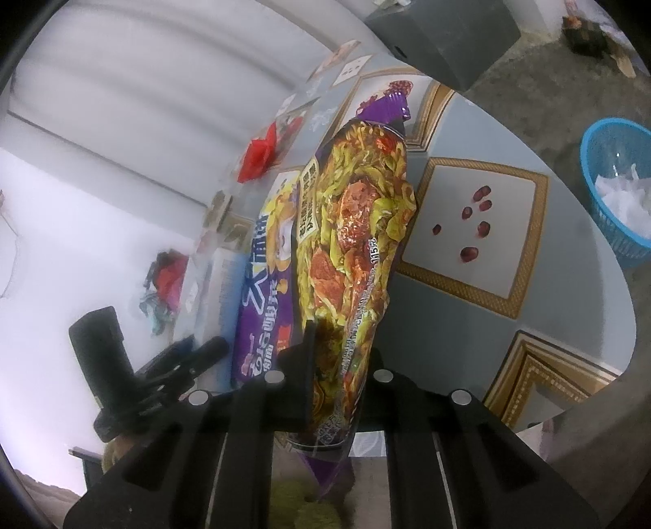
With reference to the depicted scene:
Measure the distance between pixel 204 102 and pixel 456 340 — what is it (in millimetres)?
1284

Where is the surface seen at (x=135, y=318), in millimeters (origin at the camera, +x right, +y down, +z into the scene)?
(-1223, 318, 1198)

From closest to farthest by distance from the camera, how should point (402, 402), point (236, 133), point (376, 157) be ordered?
point (402, 402)
point (376, 157)
point (236, 133)

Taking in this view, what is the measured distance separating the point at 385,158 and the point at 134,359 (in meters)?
1.68

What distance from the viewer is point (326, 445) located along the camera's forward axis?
77mm

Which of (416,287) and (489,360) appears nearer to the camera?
(489,360)

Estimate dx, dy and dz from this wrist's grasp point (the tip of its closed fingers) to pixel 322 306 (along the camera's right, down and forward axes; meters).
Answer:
(-0.004, -0.021, -0.032)

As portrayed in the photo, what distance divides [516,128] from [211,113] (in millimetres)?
1220

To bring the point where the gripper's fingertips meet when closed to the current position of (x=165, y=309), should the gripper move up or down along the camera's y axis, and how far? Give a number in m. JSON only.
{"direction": "down", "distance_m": 0.194}

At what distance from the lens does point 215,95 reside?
857 millimetres

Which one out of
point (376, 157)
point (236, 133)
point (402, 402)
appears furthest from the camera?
point (236, 133)

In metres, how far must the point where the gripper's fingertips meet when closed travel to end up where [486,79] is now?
0.98

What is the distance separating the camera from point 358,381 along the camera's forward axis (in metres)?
0.08

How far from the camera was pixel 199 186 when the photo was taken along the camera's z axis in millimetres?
1249

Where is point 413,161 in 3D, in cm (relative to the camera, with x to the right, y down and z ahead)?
(4.6, -5.9, 12.4)

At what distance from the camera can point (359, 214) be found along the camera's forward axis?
0.282 ft

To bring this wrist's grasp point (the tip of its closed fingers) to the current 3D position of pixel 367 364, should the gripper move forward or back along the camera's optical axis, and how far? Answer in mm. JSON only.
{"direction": "back", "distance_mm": 51}

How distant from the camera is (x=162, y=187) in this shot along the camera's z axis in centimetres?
117.1

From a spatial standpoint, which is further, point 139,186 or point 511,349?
point 139,186

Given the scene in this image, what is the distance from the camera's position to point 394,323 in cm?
10.4

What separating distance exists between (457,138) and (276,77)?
1.11 meters

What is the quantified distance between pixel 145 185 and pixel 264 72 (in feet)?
2.96

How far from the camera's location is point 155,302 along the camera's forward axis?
112.7 centimetres

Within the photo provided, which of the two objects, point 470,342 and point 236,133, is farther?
point 236,133

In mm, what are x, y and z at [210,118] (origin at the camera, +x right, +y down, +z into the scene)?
(-571, -717, 947)

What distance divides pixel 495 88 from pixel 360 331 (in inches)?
36.20

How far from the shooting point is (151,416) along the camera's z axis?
0.350ft
